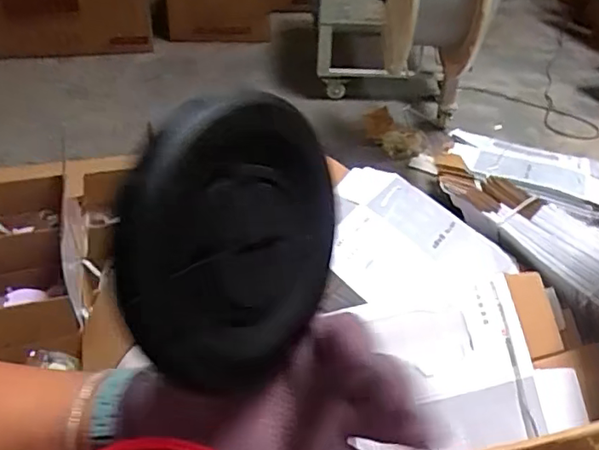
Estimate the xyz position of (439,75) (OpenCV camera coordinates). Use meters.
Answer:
(0.503, -0.536, 1.976)

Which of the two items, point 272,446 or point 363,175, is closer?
point 272,446

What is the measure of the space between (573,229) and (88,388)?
3.296 ft

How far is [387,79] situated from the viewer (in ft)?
6.918

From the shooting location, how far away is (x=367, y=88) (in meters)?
2.212

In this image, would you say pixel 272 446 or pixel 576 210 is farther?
pixel 576 210

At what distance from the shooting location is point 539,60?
2.371 m

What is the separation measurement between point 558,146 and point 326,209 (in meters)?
1.782

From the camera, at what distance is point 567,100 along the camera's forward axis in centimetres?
201.4

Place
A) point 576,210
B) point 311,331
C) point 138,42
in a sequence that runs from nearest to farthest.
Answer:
point 311,331 < point 576,210 < point 138,42

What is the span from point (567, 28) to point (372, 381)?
105.98 inches

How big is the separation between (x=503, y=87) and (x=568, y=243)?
1136 mm

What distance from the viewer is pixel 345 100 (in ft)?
6.971

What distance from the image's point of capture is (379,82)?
7.080 ft

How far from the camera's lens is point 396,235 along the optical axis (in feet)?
3.341

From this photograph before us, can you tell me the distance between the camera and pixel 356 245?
1.016 m

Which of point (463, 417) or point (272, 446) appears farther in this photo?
point (463, 417)

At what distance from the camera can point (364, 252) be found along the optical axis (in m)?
1.007

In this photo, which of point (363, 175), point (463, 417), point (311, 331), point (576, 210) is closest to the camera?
point (311, 331)

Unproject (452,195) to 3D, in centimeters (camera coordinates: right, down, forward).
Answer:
(40.0, -7.7, 143.9)

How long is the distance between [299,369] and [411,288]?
66.7 cm

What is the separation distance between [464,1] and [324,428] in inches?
50.52

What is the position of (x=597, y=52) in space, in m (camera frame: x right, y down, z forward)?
(1.317, -0.761, 2.396)
